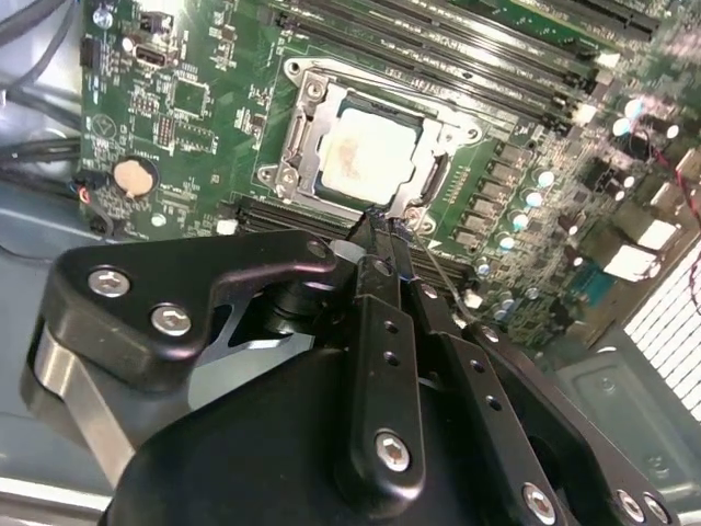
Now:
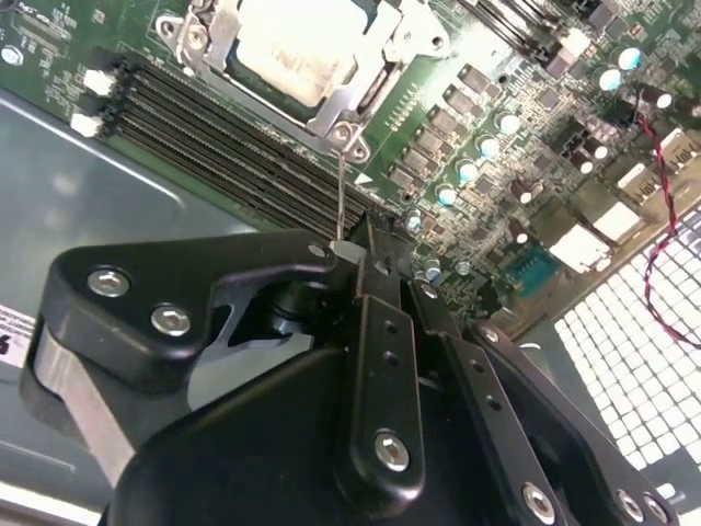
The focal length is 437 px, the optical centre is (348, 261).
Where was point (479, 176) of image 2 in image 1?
[529, 220]
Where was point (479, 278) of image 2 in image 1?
[548, 298]
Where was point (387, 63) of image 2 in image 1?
[436, 157]
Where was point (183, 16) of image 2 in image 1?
[277, 164]
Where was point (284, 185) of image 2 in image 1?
hidden
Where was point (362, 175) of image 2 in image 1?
[432, 242]
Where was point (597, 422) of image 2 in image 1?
[681, 408]
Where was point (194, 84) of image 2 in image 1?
[291, 207]
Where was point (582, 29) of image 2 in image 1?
[587, 100]
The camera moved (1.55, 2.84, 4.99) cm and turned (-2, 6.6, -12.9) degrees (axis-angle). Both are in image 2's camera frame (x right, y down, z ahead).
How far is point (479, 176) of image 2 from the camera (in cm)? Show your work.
Same point in image 1: (529, 220)
Lens distortion: small
Corrected for the turn = (529, 220) rotated by (2, -6.6, 12.9) degrees = (479, 241)
Shift in y = 241 - 176 = 65 px
Pixels from centre = 241 - 261 = -20 px
Depth = (focal length * move down - pixels from centre * move ahead) / shift = (437 * 2.84 - (-20) * 4.99) / 65 = (1241.08 - (-99.8)) / 65 = 1340.88 / 65 = 20.6 cm
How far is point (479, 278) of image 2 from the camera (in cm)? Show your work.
Same point in image 1: (548, 298)
Lens distortion: small
Corrected for the turn = (548, 298) rotated by (2, -6.6, 12.9) degrees = (479, 318)
Shift in y = 318 - 278 = 40 px
Pixels from centre = 318 - 261 = 57 px
Depth = (focal length * move down - pixels from centre * move ahead) / shift = (437 * 2.84 - 57 * 4.99) / 40 = (1241.08 - 284.43) / 40 = 956.65 / 40 = 23.9 cm
